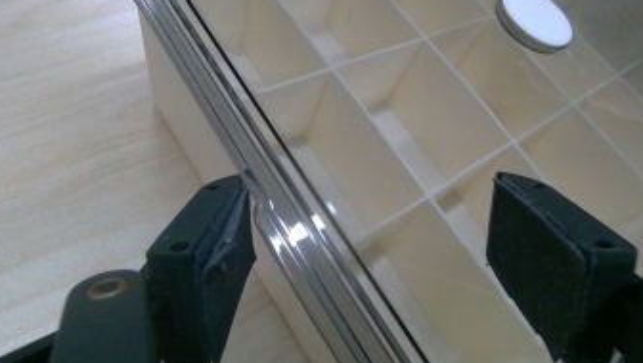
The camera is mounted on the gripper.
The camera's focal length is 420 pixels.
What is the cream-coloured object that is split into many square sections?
A compartment box
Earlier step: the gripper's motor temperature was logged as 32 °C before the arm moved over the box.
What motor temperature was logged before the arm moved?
The motor temperature was logged as 32 °C.
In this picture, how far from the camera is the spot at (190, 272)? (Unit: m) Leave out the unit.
0.067
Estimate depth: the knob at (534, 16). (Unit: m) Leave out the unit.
0.172
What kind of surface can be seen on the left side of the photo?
It is a pale surface with a wood-like look.
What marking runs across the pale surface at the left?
Faint wood grain
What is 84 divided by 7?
84 divided by 7 is 12.
